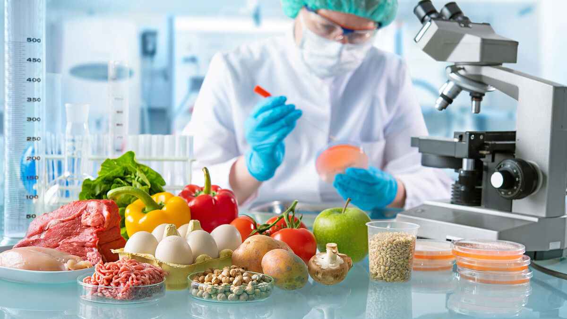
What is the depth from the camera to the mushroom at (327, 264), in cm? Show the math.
Edges: (344, 254), (317, 281)
Actual size across the line of sight ≈ 6.2 cm
Size in pixels = √((344 - 317)² + (281 - 254)²) = 38 px
Focal length ≈ 480 px
Distance from the camera = focal length · actual size / size in pixels = 480 · 6.2 / 38 = 78.3 cm
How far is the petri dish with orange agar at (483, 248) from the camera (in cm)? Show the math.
Edges: (451, 248), (525, 250)
Actual size across the line of sight ≈ 13.0 cm
Size in pixels = √((525 - 451)² + (250 - 248)²) = 74 px
Distance from the camera = focal length · actual size / size in pixels = 480 · 13.0 / 74 = 84.3 cm
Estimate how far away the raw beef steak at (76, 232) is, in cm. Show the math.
Edges: (30, 223), (125, 243)
Actual size across the line of sight ≈ 16.6 cm
Size in pixels = √((125 - 30)² + (243 - 223)²) = 97 px
Distance from the camera = focal length · actual size / size in pixels = 480 · 16.6 / 97 = 82.1 cm
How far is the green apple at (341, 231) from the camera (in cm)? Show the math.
Edges: (312, 232), (367, 232)
Actual size across the line of sight ≈ 10.4 cm
Size in pixels = 367 - 312 = 55 px
Distance from the camera = focal length · actual size / size in pixels = 480 · 10.4 / 55 = 90.8 cm
